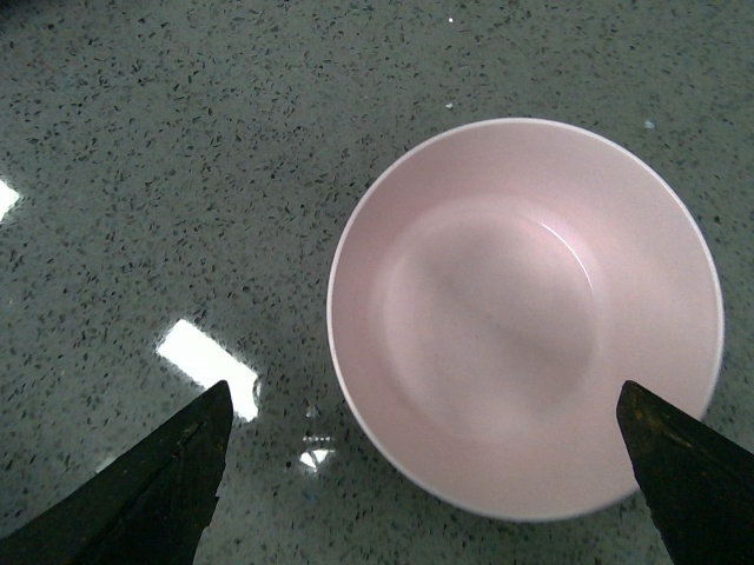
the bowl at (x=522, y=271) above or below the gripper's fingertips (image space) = above
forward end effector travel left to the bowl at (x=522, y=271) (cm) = 8
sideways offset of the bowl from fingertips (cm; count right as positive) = +5
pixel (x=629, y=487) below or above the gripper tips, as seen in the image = below
